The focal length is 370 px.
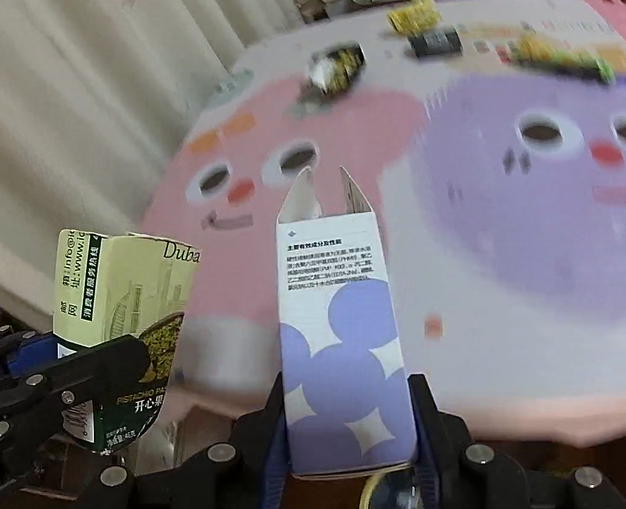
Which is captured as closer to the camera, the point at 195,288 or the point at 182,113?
the point at 195,288

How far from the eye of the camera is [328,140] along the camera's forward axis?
380 mm

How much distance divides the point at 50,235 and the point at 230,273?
30.2 centimetres

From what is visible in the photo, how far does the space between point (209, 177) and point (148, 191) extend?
0.655 ft

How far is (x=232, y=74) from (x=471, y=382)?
63.8cm

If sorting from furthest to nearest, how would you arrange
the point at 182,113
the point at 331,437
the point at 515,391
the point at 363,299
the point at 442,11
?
the point at 182,113 > the point at 442,11 > the point at 515,391 > the point at 363,299 > the point at 331,437

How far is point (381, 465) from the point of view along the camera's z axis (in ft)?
0.282

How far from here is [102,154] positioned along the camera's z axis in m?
0.488

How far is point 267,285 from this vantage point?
30.3 cm

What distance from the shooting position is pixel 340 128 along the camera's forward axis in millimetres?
386

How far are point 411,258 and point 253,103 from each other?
0.366 metres

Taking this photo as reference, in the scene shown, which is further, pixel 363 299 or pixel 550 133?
pixel 550 133

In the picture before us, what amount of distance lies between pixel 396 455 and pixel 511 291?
174 millimetres

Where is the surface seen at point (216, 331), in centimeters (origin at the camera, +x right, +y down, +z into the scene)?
(-8.2, 6.2, 29.9)

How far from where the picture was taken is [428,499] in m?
0.069

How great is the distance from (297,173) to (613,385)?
1.075ft

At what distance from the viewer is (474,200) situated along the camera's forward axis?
26.9 cm

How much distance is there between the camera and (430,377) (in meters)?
0.212

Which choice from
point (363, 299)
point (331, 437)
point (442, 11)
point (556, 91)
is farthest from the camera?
point (442, 11)

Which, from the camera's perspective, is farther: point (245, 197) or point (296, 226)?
point (245, 197)

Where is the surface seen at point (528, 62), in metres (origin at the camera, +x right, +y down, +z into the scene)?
(0.245, -0.235, 0.342)

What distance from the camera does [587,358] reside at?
17.4 cm

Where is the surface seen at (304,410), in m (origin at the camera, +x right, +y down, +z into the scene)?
(-0.003, 0.043, 0.096)
